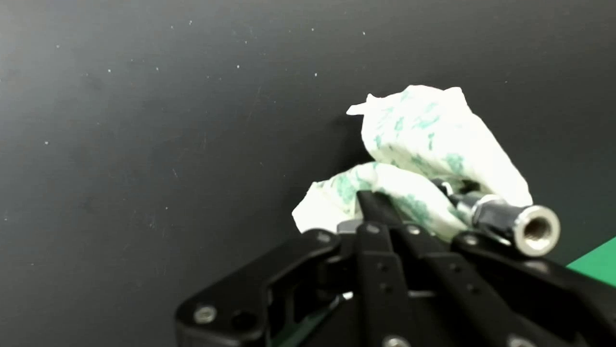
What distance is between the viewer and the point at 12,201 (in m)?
0.245

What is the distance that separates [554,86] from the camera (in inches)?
12.50

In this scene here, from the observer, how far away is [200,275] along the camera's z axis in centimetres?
30.3

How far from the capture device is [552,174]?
357 millimetres

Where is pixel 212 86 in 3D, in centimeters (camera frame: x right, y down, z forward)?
(-6.9, -6.2, 24.8)

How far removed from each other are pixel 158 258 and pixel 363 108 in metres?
0.204

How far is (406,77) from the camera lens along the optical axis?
28.0cm

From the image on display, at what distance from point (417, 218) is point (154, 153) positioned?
19.3 cm

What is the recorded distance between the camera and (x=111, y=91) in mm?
234

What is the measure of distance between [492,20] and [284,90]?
0.575 ft

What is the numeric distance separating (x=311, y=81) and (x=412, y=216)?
0.483ft

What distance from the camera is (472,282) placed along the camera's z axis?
0.093 meters

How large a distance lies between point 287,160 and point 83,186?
14.8 centimetres

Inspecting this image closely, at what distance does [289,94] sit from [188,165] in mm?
92

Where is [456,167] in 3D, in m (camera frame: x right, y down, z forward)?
(0.058, -0.003, 0.140)

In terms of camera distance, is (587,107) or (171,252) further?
(587,107)

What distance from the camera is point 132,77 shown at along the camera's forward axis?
0.233 meters

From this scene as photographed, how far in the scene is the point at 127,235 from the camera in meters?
0.274

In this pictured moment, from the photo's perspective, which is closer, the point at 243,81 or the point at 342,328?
the point at 342,328

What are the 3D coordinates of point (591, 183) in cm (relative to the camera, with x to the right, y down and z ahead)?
(29.9, 0.9, 37.6)

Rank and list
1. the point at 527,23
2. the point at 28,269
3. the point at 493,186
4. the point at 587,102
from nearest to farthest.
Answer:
the point at 493,186
the point at 28,269
the point at 527,23
the point at 587,102

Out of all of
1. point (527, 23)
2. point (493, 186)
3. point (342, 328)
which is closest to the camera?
point (342, 328)

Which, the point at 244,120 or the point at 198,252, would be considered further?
the point at 198,252
